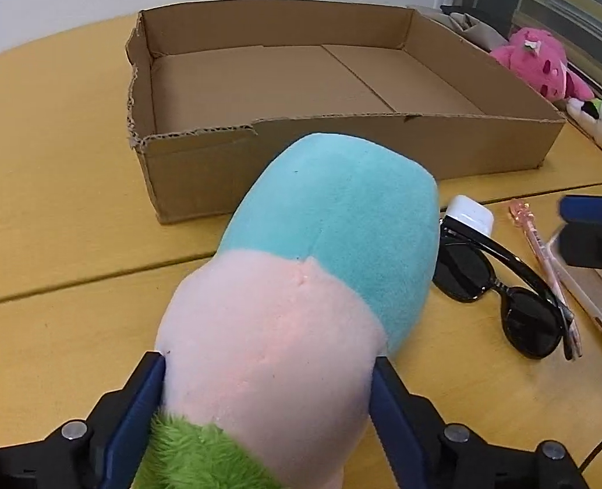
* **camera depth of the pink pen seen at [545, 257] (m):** 0.26
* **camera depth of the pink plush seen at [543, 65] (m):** 0.52
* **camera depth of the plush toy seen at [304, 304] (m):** 0.11
